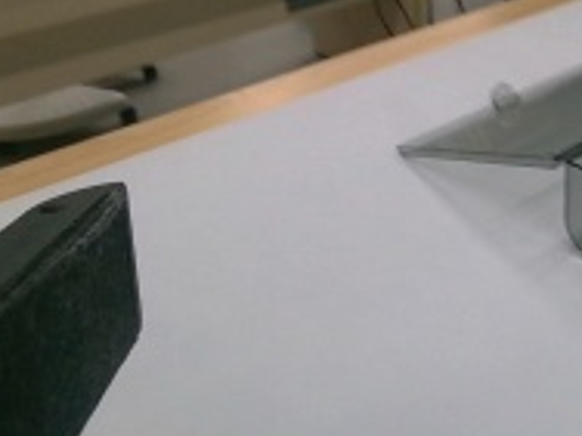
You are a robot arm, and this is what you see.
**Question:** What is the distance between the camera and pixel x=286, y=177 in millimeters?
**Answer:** 384mm

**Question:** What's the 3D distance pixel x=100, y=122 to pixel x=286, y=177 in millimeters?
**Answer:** 1460mm

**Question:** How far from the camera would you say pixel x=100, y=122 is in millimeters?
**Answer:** 1748mm

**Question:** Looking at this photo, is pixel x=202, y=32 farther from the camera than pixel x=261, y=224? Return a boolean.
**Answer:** True

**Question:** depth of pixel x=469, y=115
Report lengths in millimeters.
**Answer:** 413mm

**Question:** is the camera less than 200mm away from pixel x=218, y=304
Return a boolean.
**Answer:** False

